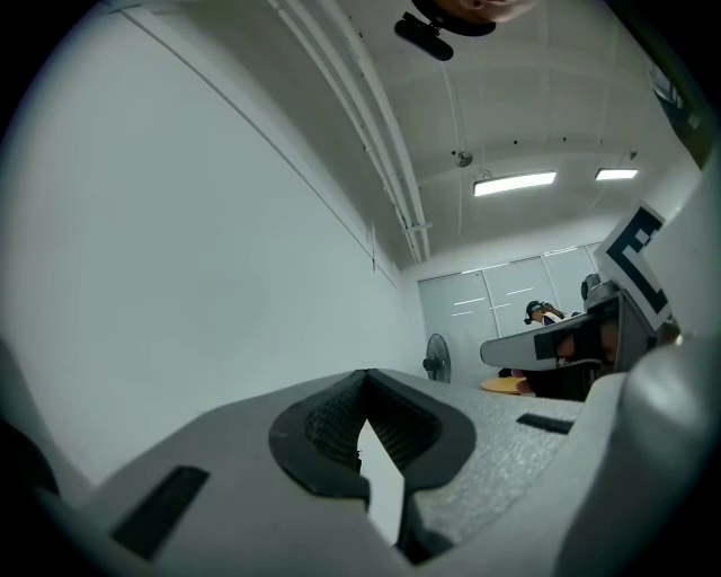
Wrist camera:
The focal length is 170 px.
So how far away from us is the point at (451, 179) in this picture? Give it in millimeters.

2216 mm

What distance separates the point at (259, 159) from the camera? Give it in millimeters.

577 mm

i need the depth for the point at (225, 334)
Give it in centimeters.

40.3 cm

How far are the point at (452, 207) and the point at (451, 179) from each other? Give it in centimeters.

73.7 cm

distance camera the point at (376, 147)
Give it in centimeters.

114.7 cm

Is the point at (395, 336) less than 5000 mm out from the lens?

yes

